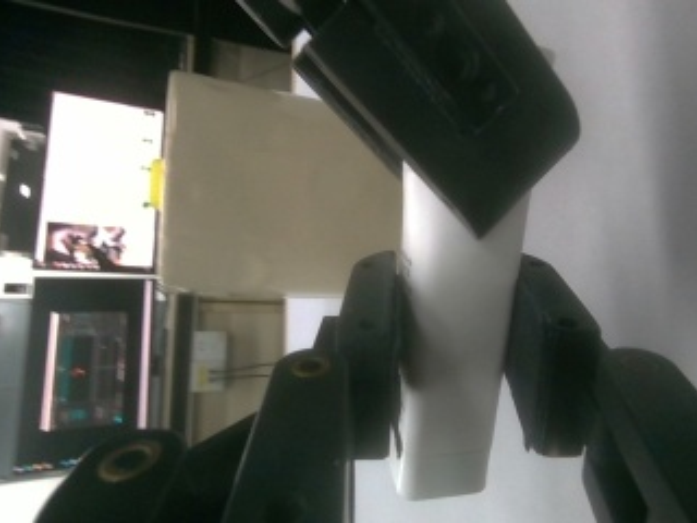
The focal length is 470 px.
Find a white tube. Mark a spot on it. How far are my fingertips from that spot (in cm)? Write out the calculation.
Where the fingertips would meet: at (446, 288), depth ≈ 11.2 cm
White tube: at (458, 266), depth ≈ 8.5 cm
Ahead = object depth − fingertip depth = 8.5 − 11.2 = -2.7 cm
Right of the fingertips ≈ 0.0 cm
Down from the fingertips ≈ -0.6 cm
Straight-line distance = √(ahead² + right² + down²) = √((-2.7)² + 0.0² + (-0.6)²) = 2.8 cm
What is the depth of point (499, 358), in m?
0.093
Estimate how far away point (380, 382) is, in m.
0.075
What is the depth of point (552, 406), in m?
0.077
